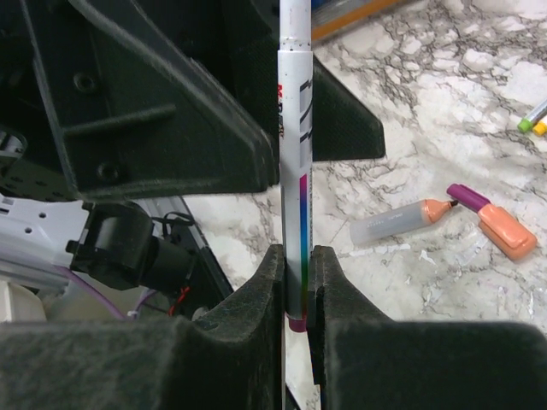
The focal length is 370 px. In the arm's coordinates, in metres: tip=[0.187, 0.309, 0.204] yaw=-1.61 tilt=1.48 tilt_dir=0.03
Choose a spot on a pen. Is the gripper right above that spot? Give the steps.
Pen: pixel (296, 171)
Spot straight below the gripper: (303, 253)
Error right in the picture: about 0.028 m
Error up in the picture: about 0.001 m
Picture right, in the arm's axes = (cos(yaw), sin(yaw)) = (cos(-1.61), sin(-1.61)) = (-0.039, -0.999)
Picture up, in the arm's axes = (-sin(yaw), cos(yaw)) = (0.999, -0.039)
Move = error right * picture right + error up * picture up = 0.028 * (-0.039, -0.999) + 0.001 * (0.999, -0.039) = (0.000, -0.028) m
Target = tip + move = (0.187, 0.309) + (0.000, -0.028) = (0.187, 0.281) m
Length of the move = sqrt(0.000^2 + (-0.028)^2) = 0.028 m
Lined up (within 0.02 m)? 0.028 >= 0.02, so no
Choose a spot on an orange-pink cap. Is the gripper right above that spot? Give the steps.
Orange-pink cap: pixel (502, 231)
Spot straight below the gripper: (303, 253)
Error right in the picture: about 0.063 m
Error up in the picture: about 0.070 m
Picture right, in the arm's axes = (cos(yaw), sin(yaw)) = (cos(-1.61), sin(-1.61)) = (-0.039, -0.999)
Picture up, in the arm's axes = (-sin(yaw), cos(yaw)) = (0.999, -0.039)
Move = error right * picture right + error up * picture up = 0.063 * (-0.039, -0.999) + 0.070 * (0.999, -0.039) = (0.067, -0.066) m
Target = tip + move = (0.187, 0.309) + (0.067, -0.066) = (0.254, 0.243) m
Length of the move = sqrt(0.067^2 + (-0.066)^2) = 0.094 m
Lined up (within 0.02 m)? 0.094 >= 0.02, so no
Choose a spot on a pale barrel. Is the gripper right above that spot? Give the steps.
Pale barrel: pixel (395, 220)
Spot straight below the gripper: (303, 253)
Error right in the picture: about -0.020 m, after correcting for the viewing angle (in raw pixels, the point is right of the landing spot)
Error up in the picture: about 0.108 m
Picture right, in the arm's axes = (cos(yaw), sin(yaw)) = (cos(-1.61), sin(-1.61)) = (-0.039, -0.999)
Picture up, in the arm's axes = (-sin(yaw), cos(yaw)) = (0.999, -0.039)
Move = error right * picture right + error up * picture up = -0.020 * (-0.039, -0.999) + 0.108 * (0.999, -0.039) = (0.109, 0.016) m
Target = tip + move = (0.187, 0.309) + (0.109, 0.016) = (0.296, 0.325) m
Length of the move = sqrt(0.109^2 + 0.016^2) = 0.110 m
Lined up (within 0.02 m)? 0.110 >= 0.02, so no
